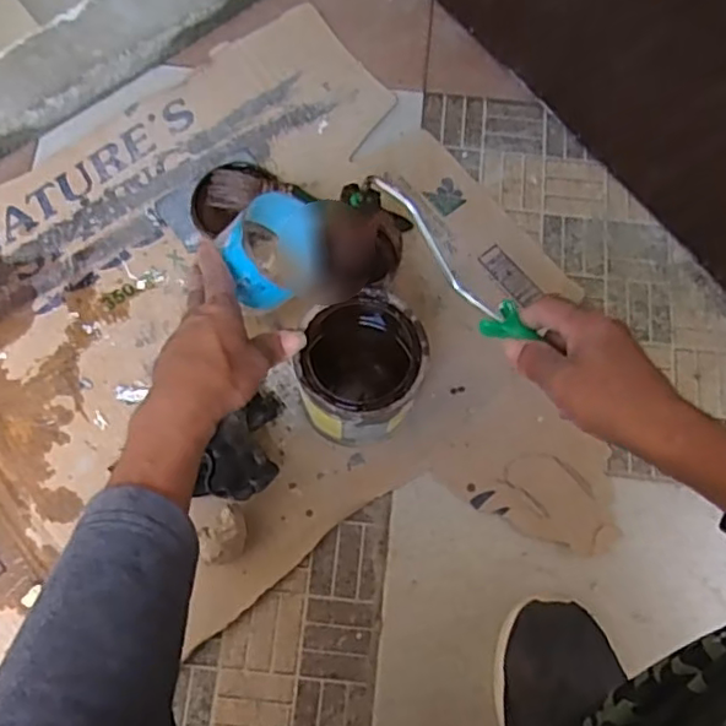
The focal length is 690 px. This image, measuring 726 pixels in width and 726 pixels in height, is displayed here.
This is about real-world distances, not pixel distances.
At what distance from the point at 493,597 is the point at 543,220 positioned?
38.5 cm

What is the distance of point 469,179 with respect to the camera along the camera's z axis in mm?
736

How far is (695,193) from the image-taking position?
65.0cm

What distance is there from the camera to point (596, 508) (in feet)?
2.080

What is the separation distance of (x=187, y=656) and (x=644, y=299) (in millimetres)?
551

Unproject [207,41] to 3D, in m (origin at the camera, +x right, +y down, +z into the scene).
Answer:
(-0.177, -0.367, 0.785)

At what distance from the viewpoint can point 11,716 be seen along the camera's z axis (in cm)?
29.7

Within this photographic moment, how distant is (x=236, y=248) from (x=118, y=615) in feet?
0.965

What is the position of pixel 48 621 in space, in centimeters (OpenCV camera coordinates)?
(-15.1, 12.4, 33.1)

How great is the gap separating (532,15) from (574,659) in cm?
60.5

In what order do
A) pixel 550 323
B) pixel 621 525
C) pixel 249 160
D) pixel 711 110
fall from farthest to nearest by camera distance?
pixel 249 160, pixel 621 525, pixel 711 110, pixel 550 323

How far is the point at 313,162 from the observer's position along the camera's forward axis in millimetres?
732

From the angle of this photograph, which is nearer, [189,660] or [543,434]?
[189,660]

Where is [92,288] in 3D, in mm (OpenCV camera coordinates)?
(-270, -74, 687)

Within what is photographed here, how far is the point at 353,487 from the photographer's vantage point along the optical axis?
639mm

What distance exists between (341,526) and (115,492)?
0.933 ft

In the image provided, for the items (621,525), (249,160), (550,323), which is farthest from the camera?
(249,160)

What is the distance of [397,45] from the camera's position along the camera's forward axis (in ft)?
2.577

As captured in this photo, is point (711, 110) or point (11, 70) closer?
point (711, 110)

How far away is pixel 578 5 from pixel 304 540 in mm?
548

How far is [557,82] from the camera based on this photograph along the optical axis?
72.0cm

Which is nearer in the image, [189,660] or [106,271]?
[189,660]

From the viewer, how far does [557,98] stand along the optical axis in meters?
0.736
